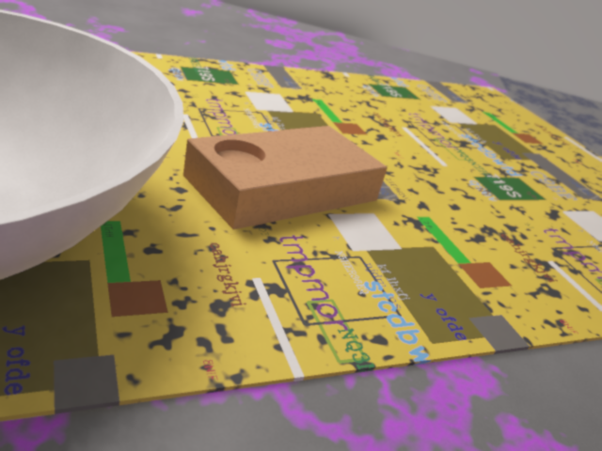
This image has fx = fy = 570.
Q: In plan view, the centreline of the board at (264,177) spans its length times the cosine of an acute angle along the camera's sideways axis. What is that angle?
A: Around 36 degrees
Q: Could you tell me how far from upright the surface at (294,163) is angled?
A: Around 90 degrees
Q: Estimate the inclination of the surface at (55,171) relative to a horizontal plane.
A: Around 35 degrees
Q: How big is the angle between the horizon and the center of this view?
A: Around 32 degrees
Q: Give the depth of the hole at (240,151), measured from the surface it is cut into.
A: Around 0.6 cm
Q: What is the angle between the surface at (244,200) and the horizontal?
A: Around 90 degrees
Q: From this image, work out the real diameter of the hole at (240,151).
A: Around 2.4 cm
